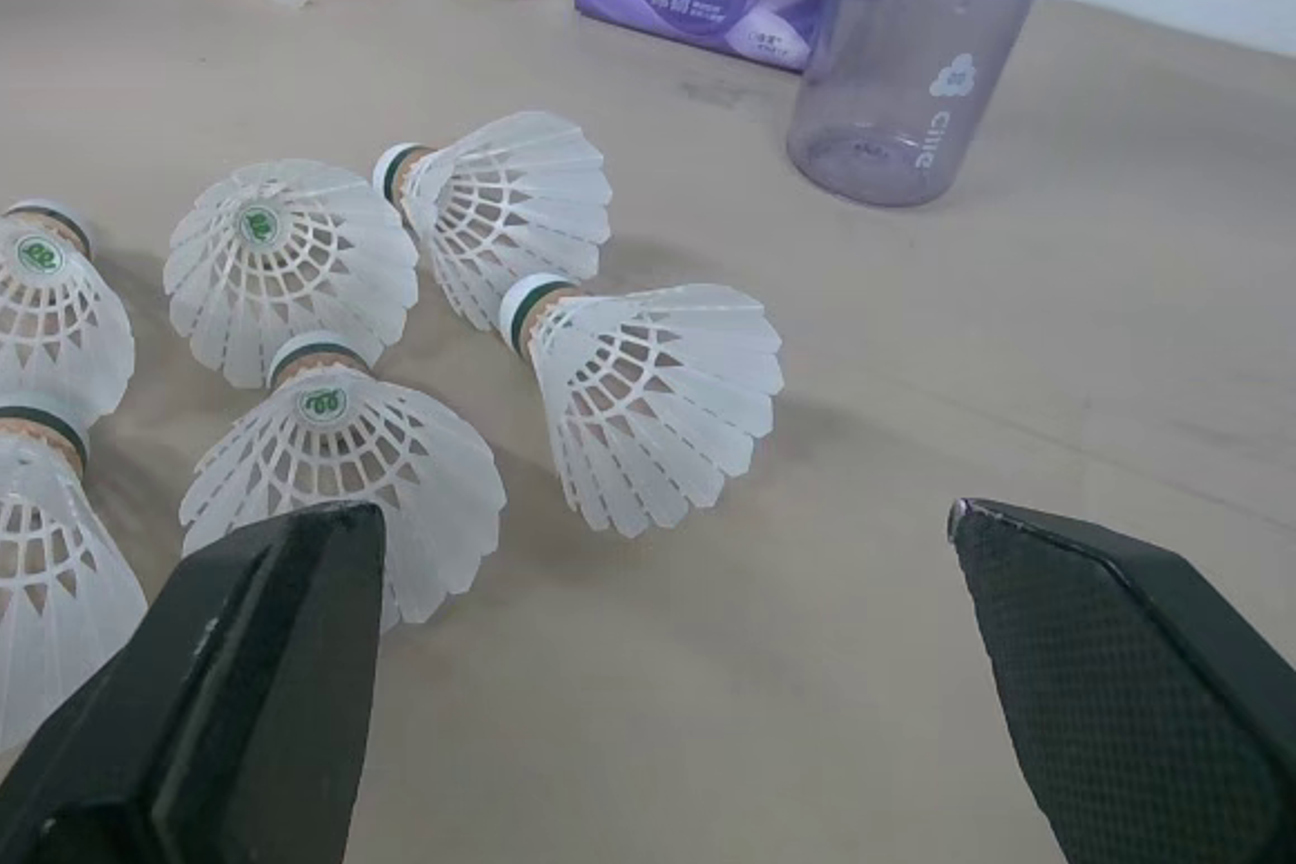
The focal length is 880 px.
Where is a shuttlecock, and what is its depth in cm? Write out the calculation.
Position in the image: (291, 248)
Endpoints: (170, 294), (410, 241)
Apparent size = √((410 - 170)² + (294 - 241)²) = 246 px
True size ≈ 6.6 cm
Distance from the camera = focal length × true size / apparent size = 880 × 6.6 / 246 = 23.6 cm
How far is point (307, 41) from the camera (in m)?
0.402
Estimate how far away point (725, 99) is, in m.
0.403
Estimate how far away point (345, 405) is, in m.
0.199
